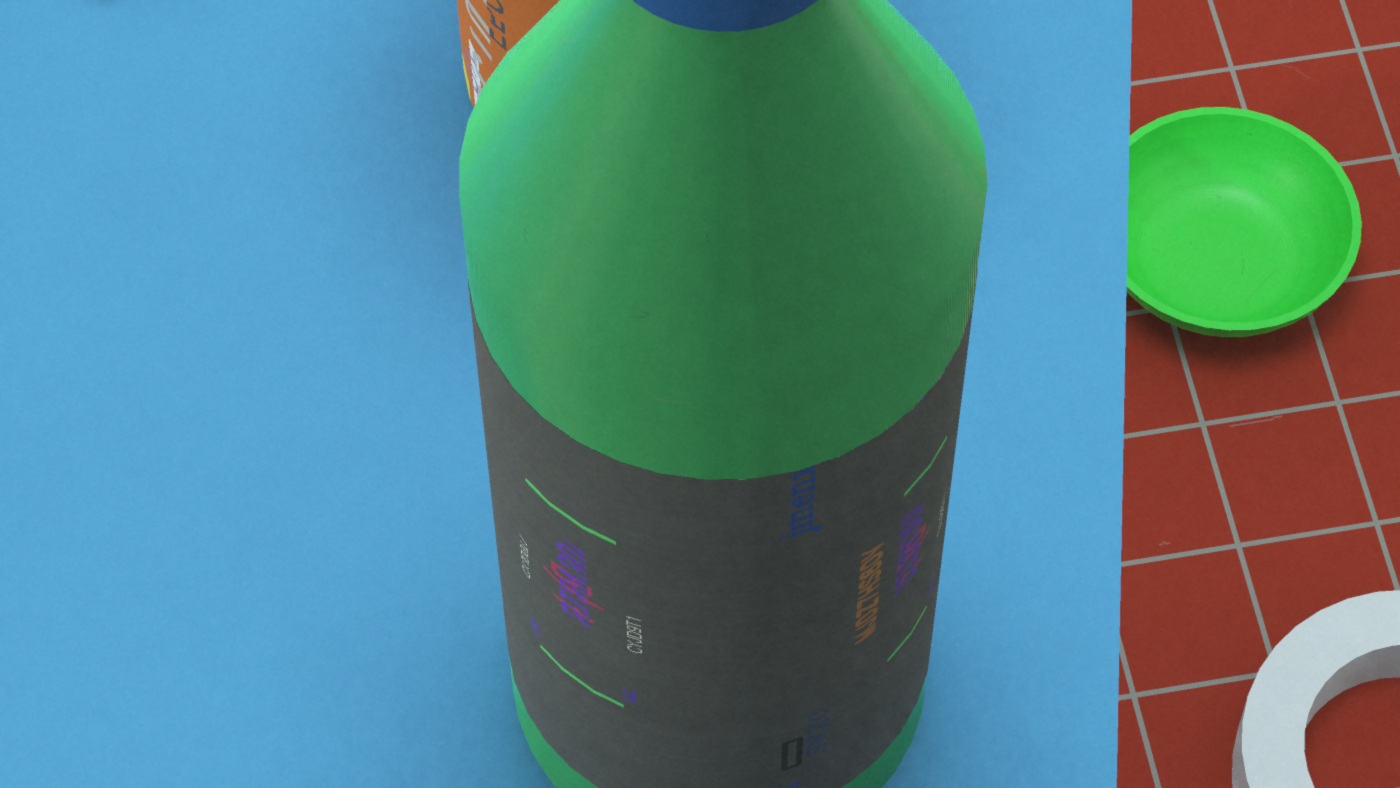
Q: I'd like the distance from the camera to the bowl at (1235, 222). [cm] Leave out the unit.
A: 121.7
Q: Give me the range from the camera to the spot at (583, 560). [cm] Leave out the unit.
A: 48.0
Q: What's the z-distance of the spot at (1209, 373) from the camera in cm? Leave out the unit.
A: 119.0
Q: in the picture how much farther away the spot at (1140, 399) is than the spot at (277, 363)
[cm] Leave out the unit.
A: 58.1
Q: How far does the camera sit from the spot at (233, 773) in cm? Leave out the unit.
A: 56.3
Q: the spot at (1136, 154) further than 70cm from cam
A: yes
